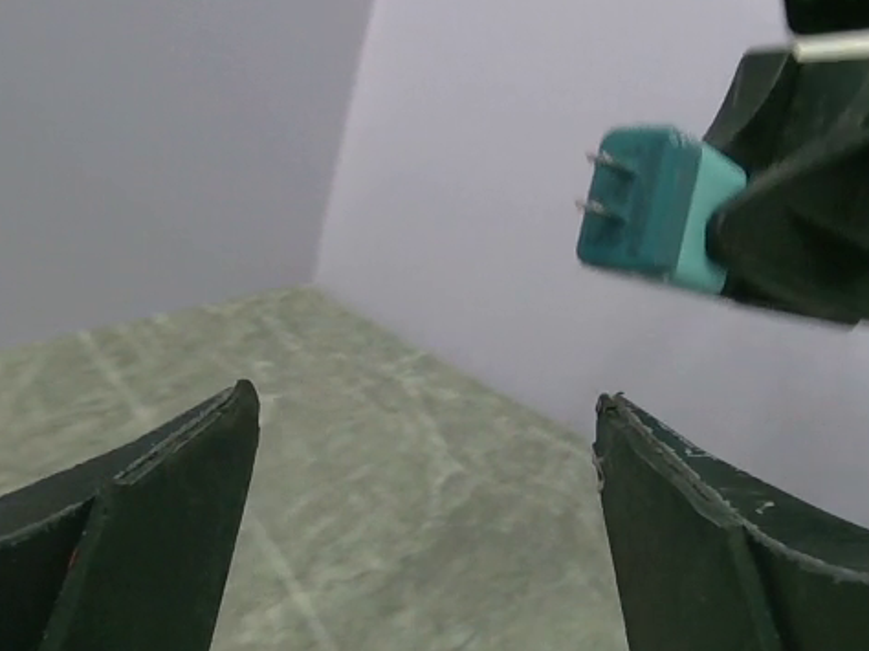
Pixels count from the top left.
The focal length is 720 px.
Question for the scene: gripper goes 4 inches ahead in its facing direction — is the plug still beyond it? (yes/no) -> no
gripper to the plug: go left or go right? -> The side of the gripper that the plug is on is the right.
